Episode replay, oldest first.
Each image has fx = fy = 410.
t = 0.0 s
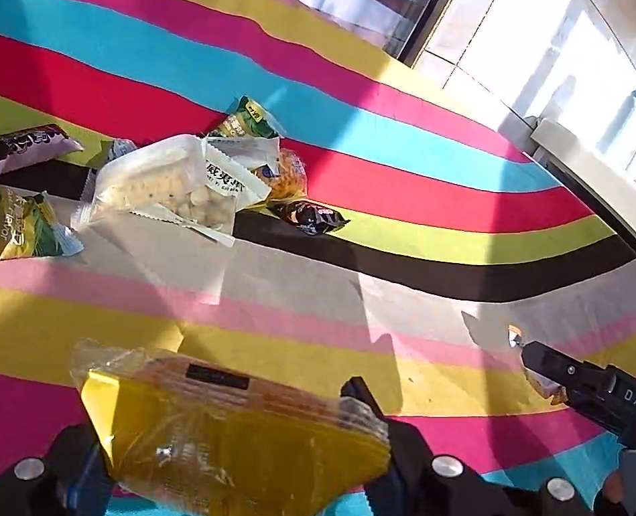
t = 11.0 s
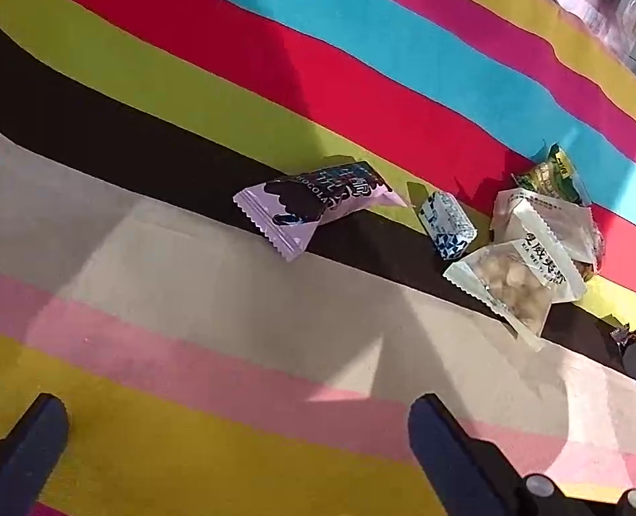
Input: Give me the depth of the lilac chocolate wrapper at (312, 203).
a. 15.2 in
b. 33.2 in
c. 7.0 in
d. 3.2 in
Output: c
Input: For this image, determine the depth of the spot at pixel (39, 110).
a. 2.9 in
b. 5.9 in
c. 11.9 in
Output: b
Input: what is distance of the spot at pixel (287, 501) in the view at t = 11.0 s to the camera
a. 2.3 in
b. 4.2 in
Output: b
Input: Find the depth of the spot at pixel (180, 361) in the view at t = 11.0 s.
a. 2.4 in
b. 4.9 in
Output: b
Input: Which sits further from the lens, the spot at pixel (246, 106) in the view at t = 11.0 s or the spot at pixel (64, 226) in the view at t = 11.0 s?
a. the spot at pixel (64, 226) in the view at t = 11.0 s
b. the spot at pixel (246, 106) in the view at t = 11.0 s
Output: b
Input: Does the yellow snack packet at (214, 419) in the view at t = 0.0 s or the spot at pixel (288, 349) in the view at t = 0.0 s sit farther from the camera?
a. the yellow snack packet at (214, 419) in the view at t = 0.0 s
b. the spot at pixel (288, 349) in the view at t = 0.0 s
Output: b
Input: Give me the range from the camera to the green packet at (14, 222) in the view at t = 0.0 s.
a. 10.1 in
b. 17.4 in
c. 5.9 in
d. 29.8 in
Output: c
